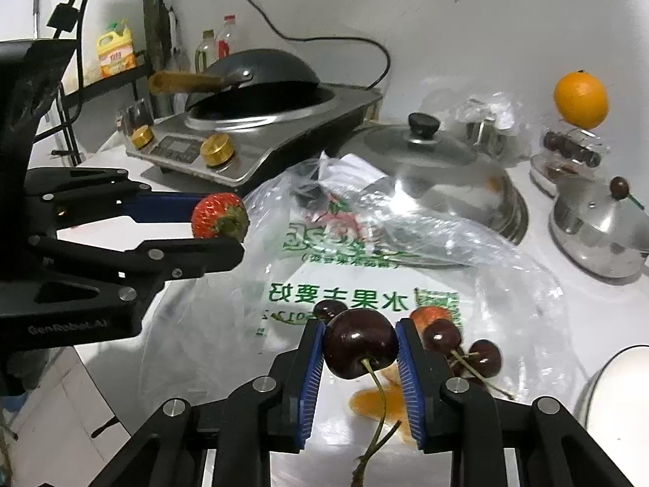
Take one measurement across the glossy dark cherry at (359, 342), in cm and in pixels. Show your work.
Actual size ~ 2.5 cm
Endpoints: (350, 309), (367, 372)
Size in pixels = sqrt((367 - 350)**2 + (372 - 309)**2) = 65 px
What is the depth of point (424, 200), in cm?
32.3
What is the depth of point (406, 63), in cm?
55.8
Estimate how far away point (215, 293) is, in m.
0.259
